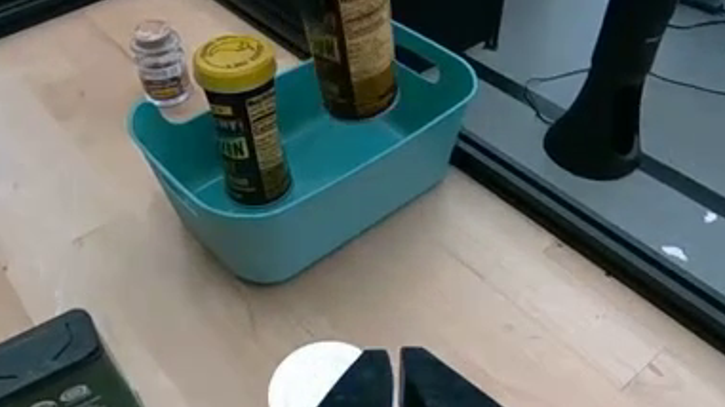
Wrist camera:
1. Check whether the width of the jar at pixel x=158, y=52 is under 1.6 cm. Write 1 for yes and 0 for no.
0
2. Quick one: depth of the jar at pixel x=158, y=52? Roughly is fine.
49 cm
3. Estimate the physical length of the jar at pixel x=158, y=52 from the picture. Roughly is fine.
7 cm
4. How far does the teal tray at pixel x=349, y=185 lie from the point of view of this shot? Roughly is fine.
35 cm
